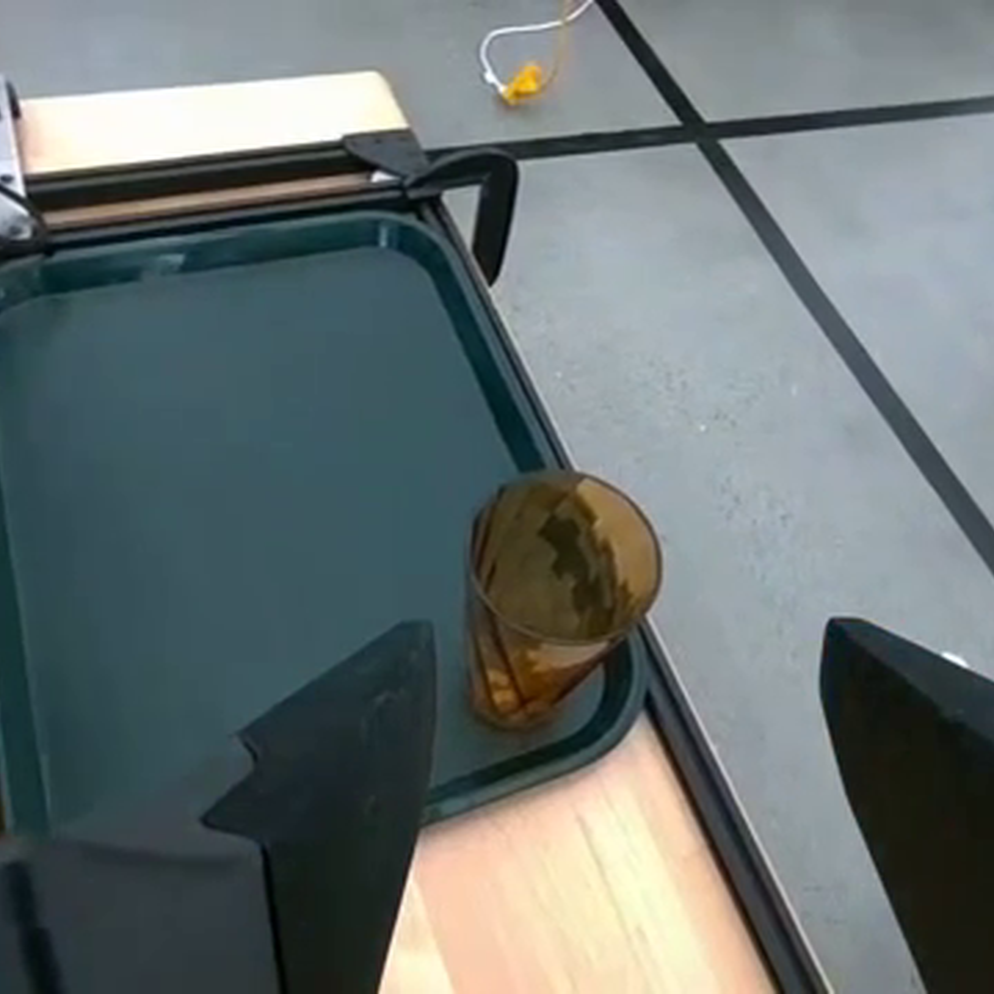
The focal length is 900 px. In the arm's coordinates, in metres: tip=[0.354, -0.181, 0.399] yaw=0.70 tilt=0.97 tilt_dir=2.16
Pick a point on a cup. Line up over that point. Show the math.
Cup: at (564, 539)
Where the gripper would land: below the picture
Gap right in the picture ~ 0.047 m
Gap up in the picture ~ 0.188 m
Picture right, in the arm's axes = (cos(yaw), sin(yaw)) = (cos(0.70), sin(0.70)) = (0.765, 0.644)
Picture up, in the arm's axes = (-sin(yaw), cos(yaw)) = (-0.644, 0.765)
Move = gap right * picture right + gap up * picture up = 0.047 * (0.765, 0.644) + 0.188 * (-0.644, 0.765) = (-0.085, 0.174) m
New position = tip + move = (0.354, -0.181) + (-0.085, 0.174) = (0.269, -0.007) m
Distance to move = sqrt((-0.085)**2 + 0.174**2) = 0.194 m
Lined up to begin with (within 0.02 m)? 0.194 >= 0.02, so no
